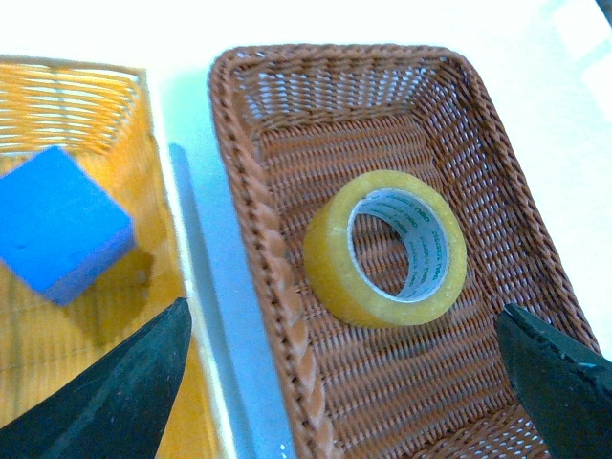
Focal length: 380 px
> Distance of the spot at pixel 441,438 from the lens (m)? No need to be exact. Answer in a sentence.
The camera sees the spot at pixel 441,438 at a depth of 0.29 m.
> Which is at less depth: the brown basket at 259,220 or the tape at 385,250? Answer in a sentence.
Of the brown basket at 259,220 and the tape at 385,250, the shallower in depth is the brown basket.
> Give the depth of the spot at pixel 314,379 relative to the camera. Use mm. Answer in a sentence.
In this image, the depth of the spot at pixel 314,379 is roughly 220 mm.
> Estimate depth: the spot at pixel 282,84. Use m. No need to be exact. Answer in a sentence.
In this image, the depth of the spot at pixel 282,84 is roughly 0.30 m.
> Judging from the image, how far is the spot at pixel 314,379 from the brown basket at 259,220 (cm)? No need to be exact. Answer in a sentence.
The distance separating the spot at pixel 314,379 and the brown basket at 259,220 is roughly 10 cm.
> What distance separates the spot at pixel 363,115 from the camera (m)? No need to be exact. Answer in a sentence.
The estimated depth of the spot at pixel 363,115 from the camera is 0.36 m.
